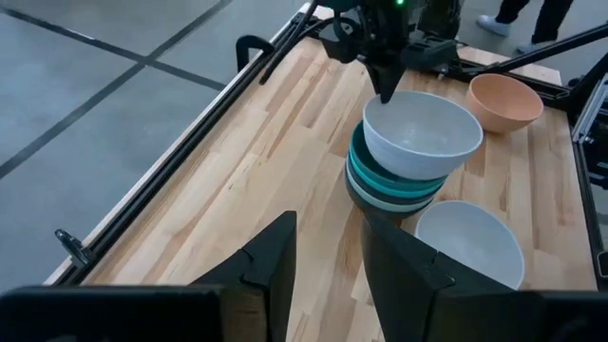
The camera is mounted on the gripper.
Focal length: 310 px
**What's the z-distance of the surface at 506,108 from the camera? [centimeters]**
69.3 centimeters

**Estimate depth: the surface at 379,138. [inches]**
14.9 inches

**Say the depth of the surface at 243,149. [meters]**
0.605 meters

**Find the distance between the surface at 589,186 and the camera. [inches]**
24.3 inches

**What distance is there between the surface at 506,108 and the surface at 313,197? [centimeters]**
50.1 centimeters

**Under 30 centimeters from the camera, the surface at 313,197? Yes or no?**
No

